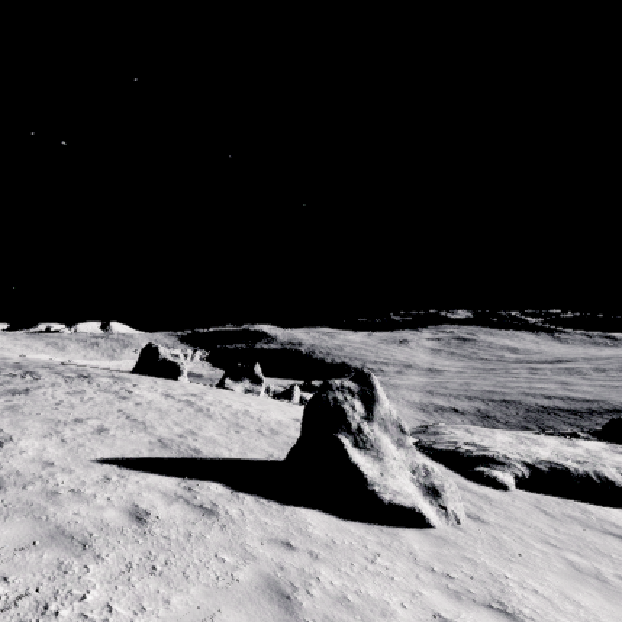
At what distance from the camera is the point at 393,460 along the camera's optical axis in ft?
33.5

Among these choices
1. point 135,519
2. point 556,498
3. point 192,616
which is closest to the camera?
point 192,616

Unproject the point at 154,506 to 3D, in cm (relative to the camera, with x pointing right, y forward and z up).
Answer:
(-228, 689, -283)

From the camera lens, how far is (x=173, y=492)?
7632 millimetres

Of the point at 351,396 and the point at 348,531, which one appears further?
the point at 351,396

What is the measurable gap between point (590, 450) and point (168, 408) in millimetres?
20513

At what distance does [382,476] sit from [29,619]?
6.64 m

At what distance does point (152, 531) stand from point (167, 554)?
0.61 metres

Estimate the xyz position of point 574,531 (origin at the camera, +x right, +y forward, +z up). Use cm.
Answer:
(592, 1088, -494)

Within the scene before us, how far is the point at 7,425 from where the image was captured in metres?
9.49

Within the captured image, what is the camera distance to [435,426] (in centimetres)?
2571

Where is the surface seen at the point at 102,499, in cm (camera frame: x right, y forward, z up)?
(-297, 673, -267)

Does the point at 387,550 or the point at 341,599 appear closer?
the point at 341,599

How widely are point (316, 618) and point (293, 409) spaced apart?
18.8 m

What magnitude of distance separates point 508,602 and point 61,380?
16.3 m

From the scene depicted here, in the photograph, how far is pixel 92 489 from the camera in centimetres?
703

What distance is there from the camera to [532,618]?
6144 millimetres

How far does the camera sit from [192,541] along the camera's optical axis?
608 centimetres

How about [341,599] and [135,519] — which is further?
[135,519]

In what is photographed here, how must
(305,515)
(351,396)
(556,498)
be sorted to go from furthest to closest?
(556,498) → (351,396) → (305,515)

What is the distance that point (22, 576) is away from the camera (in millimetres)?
4556

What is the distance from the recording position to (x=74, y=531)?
5.64m

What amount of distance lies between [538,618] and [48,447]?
8185 millimetres
